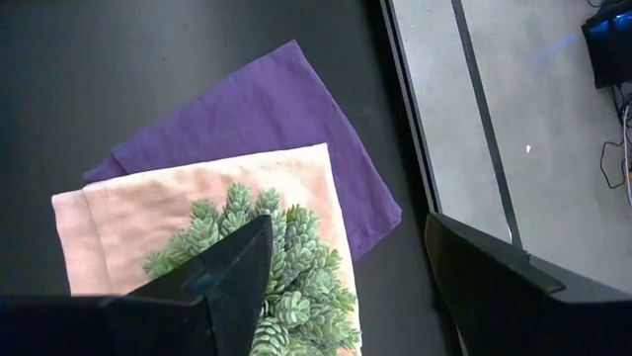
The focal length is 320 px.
Based on this photo, what's the distance between the pink cloth located at (x=148, y=202) and point (x=459, y=284)?
Answer:
roughly 26.1 cm
is the pink cloth located at (x=148, y=202) closer than 40 cm to the camera
Answer yes or no.
Answer:
yes
Give the depth of point (x=592, y=118) relative to the camera.
Answer:
roughly 235.9 cm
If you measured from the camera, would point (x=74, y=161) or point (x=459, y=284) be closer?
Answer:
point (x=459, y=284)
Depth ordering question: point (x=581, y=248) in front of point (x=215, y=273) relative to the camera? Answer yes or no.
Answer:
no
How far is point (x=608, y=121) to point (x=215, y=273)?
Answer:
roughly 332.5 cm
How far away from the viewer does point (x=608, y=121) sit?
Answer:
roughly 244.8 cm
